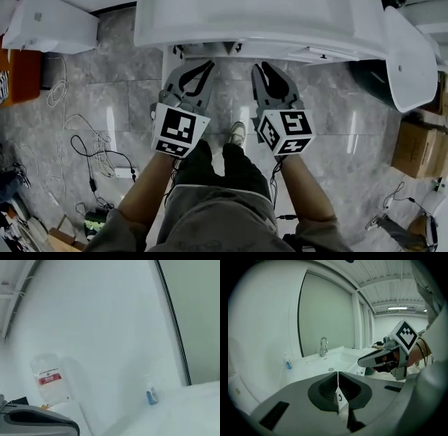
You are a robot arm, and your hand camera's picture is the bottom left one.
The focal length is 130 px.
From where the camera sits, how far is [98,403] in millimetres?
1052

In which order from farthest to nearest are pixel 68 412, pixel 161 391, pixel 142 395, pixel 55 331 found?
1. pixel 55 331
2. pixel 68 412
3. pixel 142 395
4. pixel 161 391

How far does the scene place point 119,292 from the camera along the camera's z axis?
85.8cm

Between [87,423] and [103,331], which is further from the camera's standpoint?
[87,423]

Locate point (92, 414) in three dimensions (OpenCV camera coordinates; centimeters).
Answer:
(-18.4, 59.5, 112.2)

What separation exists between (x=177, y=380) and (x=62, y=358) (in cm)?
114.0

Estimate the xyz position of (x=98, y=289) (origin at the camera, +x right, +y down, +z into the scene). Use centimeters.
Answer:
(-9.3, -42.6, 98.1)

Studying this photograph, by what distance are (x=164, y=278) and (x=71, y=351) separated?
959mm

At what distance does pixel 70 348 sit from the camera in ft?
4.12

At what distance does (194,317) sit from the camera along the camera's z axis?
2.195 ft

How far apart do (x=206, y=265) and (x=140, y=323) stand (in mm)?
551

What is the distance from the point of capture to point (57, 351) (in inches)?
56.86

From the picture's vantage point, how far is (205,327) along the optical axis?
0.62 metres

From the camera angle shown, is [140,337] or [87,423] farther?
[87,423]

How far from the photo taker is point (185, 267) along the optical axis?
0.70 meters

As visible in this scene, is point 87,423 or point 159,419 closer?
point 159,419

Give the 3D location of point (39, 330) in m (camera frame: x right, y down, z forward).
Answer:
(-0.904, -0.247, 1.726)

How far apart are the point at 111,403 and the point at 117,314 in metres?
0.65

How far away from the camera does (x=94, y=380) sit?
106.2 centimetres

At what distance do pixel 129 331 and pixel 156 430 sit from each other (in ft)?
1.94

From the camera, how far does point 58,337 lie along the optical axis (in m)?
1.40

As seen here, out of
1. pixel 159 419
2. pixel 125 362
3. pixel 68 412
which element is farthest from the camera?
pixel 68 412

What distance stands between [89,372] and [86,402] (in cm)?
30.3
